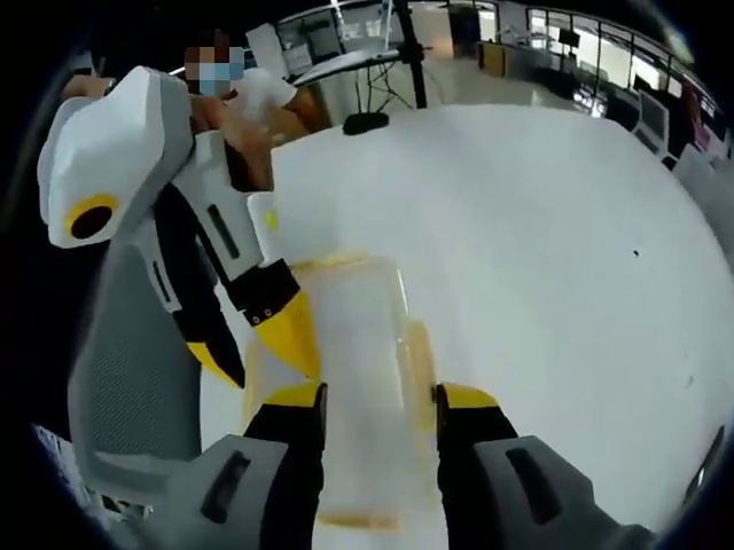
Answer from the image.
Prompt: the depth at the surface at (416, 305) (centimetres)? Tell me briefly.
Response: The distance between the lens and the surface at (416, 305) is 22.1 cm.

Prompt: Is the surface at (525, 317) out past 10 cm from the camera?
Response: yes

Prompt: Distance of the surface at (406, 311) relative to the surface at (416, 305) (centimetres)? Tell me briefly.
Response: The distance separating the surface at (416, 305) and the surface at (406, 311) is roughly 1.1 cm.

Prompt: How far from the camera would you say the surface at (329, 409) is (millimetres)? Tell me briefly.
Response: The distance from the camera to the surface at (329, 409) is 185 mm.

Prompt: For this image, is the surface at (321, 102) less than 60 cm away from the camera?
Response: no

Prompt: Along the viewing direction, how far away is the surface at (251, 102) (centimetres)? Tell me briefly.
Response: The estimated depth of the surface at (251, 102) from the camera is 61.0 cm.

